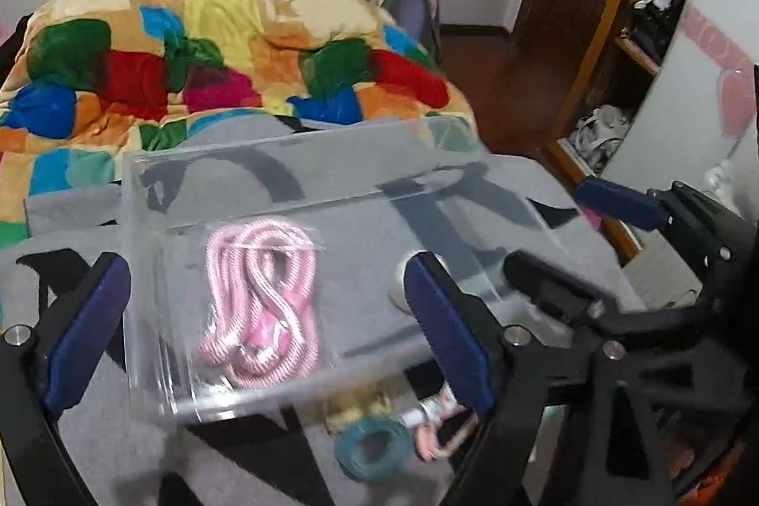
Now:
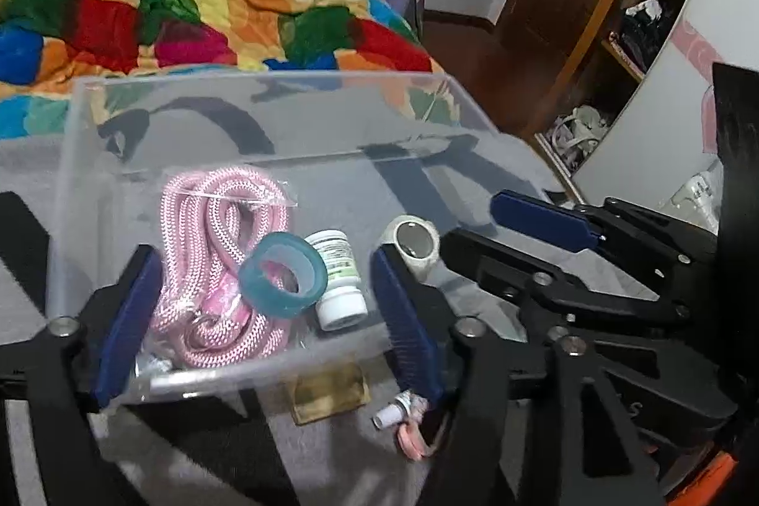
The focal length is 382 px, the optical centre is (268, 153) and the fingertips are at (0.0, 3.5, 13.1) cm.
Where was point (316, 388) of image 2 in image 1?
[344, 403]
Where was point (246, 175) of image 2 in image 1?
[278, 226]
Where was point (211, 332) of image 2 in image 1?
[255, 360]
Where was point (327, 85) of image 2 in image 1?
[348, 126]
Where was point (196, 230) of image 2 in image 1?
[238, 277]
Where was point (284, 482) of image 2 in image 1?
[319, 483]
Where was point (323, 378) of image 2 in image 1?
[349, 394]
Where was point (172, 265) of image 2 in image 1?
[219, 306]
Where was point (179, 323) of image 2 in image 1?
[228, 354]
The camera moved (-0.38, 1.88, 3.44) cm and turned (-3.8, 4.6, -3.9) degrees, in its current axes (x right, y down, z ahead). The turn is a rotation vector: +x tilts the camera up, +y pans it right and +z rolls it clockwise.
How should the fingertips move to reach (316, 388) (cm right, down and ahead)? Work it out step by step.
In image 1: (344, 403)
Lens distortion: too large to triangulate
Estimated depth ≈ 15.8 cm
Right of the camera ≈ 2.4 cm
Down from the camera ≈ 11.3 cm
Offset = (right, down, depth) − fingertips = (2.4, 11.3, 15.8) − (0.0, 3.5, 13.1) = (2.4, 7.8, 2.7) cm
Between the fingers? no
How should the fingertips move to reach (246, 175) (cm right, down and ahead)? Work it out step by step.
In image 1: (278, 226)
Lens distortion: small
Without the rotation = (278, 226) rotated by (3.8, -4.6, 3.9) degrees = (243, 200)
Shift in y = 200 − 175 = 25 px
Pixels from centre = 200 − 153 = 47 px
Depth = (focal length × move down − pixels from centre × move ahead) ÷ shift = (382 × 1.88 − 47 × 3.44) ÷ 25 = (718.16 − 161.68) ÷ 25 = 556.48 ÷ 25 = 22.3 cm
Right of the camera = (x − centre x) × depth ÷ focal length = (246 − 268) × 22.3 ÷ 382 = -1.3 cm
Down from the camera = (y − centre y) × depth ÷ focal length = (175 − 153) × 22.3 ÷ 382 = 1.3 cm
Offset = (right, down, depth) − fingertips = (-1.3, 1.3, 22.3) − (0.0, 3.5, 13.1) = (-1.3, -2.2, 9.2) cm
Between the fingers? no
